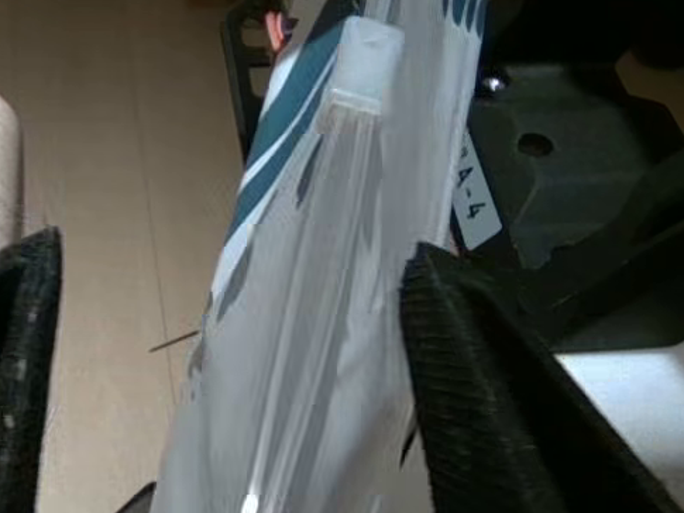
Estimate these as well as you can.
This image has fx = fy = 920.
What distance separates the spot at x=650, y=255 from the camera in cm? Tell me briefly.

19.6 centimetres from the camera.

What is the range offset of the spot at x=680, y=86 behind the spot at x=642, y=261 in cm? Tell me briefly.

Looks like 162.7 centimetres.

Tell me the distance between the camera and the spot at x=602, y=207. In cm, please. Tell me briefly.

22.6 centimetres or so.

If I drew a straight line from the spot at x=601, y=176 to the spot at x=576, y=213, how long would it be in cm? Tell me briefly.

Estimated: 1.2 centimetres.

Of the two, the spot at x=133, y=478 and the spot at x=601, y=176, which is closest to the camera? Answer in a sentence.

The nearer one is the spot at x=601, y=176.

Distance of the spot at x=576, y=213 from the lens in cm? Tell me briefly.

Roughly 22.4 centimetres from the viewpoint.

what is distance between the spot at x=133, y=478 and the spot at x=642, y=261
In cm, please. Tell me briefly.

Best guess: 100.7 centimetres.

